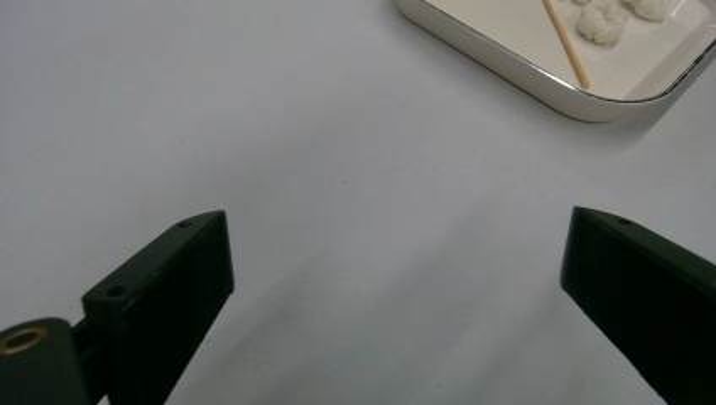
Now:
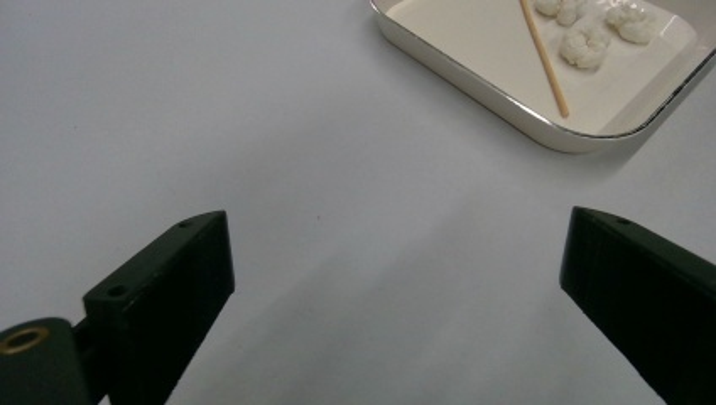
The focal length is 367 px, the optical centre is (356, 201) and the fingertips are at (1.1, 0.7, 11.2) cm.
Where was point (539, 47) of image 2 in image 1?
[556, 24]
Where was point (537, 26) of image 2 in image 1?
[553, 4]
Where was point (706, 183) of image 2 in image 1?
out of view
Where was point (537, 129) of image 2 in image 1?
[560, 97]
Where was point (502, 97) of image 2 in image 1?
[525, 65]
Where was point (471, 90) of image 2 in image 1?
[493, 61]
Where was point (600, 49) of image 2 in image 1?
[619, 23]
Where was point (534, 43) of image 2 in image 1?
[551, 19]
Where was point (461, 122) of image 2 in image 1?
[483, 93]
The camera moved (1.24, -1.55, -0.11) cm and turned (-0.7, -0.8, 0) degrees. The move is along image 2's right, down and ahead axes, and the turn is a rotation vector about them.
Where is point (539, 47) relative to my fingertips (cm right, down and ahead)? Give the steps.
In image 1: (556, 24)
Lens distortion: small
With the camera's turn undone = (556, 24) rotated by (0.7, 0.8, 0) degrees = (564, 17)
Disparity in y = 17 - 47 = -30 px
Pixels from centre = 17 - 201 = -184 px
Depth = (focal length × move down - pixels from centre × move ahead) / disparity = (367 × (-1.55) - (-184) × (-0.11)) / (-30) = (-568.85 - 20.24) / (-30) = -589.09 / (-30) = 19.6 cm
Right of the camera = (x - centre x) × depth / focal length = (539 - 356) × 19.6 / 367 = 9.8 cm
Down from the camera = (y - centre y) × depth / focal length = (47 - 201) × 19.6 / 367 = -8.2 cm
From the fingertips = (right, down, depth) - fingertips = (9.8, -8.2, 19.6) - (1.1, 0.7, 11.2) = (8.7, -8.9, 8.4) cm
Would the fingertips close on that exact spot? no
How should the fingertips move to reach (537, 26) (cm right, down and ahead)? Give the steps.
In image 1: (553, 4)
Lens distortion: small
With the camera's turn undone = (553, 4) rotated by (0.7, 0.8, 0) degrees = (561, -3)
Disparity in y = -3 - 26 = -29 px
Pixels from centre = -3 - 201 = -204 px
Depth = (focal length × move down - pixels from centre × move ahead) / disparity = (367 × (-1.55) - (-204) × (-0.11)) / (-29) = (-568.85 - 22.44) / (-29) = -591.29 / (-29) = 20.4 cm
Right of the camera ≈ 10.2 cm
Down from the camera ≈ -9.9 cm
From the fingertips = (right, down, depth) - fingertips = (10.2, -9.9, 20.4) - (1.1, 0.7, 11.2) = (9.1, -10.6, 9.2) cm
Would the fingertips close on that exact spot? no
